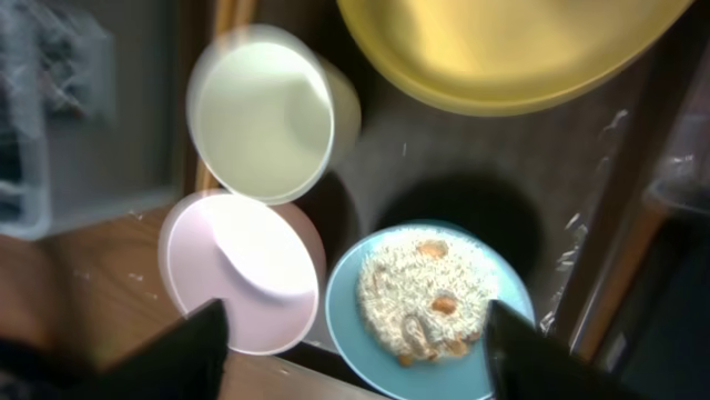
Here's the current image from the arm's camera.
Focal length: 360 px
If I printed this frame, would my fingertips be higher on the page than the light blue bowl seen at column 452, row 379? Yes
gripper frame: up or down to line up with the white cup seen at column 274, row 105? Up
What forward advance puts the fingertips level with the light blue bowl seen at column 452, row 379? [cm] Roughly 9.2 cm
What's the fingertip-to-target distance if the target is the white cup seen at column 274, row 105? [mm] Roughly 179 mm
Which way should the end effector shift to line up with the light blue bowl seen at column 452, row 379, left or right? Right
